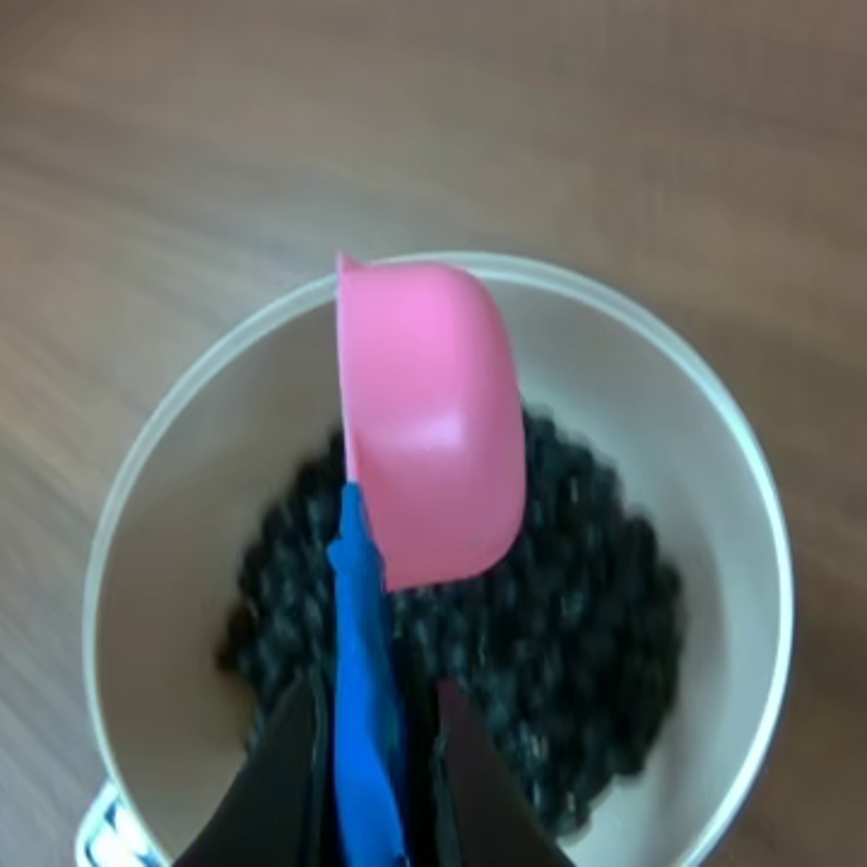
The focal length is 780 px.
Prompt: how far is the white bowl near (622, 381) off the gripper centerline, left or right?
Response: right by 62 mm

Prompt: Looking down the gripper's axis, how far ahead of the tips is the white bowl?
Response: approx. 118 mm

